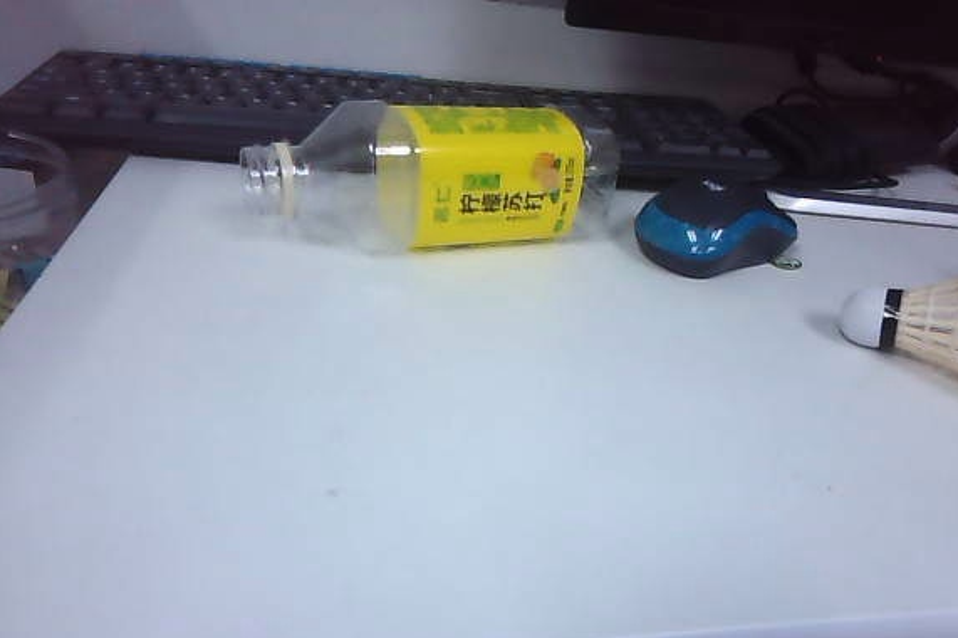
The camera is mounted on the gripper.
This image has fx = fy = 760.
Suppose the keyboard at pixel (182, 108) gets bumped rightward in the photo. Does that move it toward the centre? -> Yes
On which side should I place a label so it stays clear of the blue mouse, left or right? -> Left
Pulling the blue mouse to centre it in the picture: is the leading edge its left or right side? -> Left
